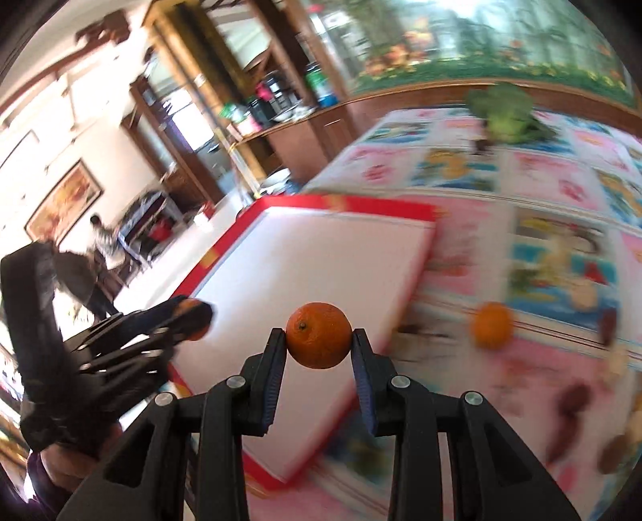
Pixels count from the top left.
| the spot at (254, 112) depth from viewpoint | 133 centimetres |
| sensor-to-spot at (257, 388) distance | 8 centimetres |
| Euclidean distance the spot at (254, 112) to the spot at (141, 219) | 240 centimetres |
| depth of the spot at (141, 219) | 266 centimetres |
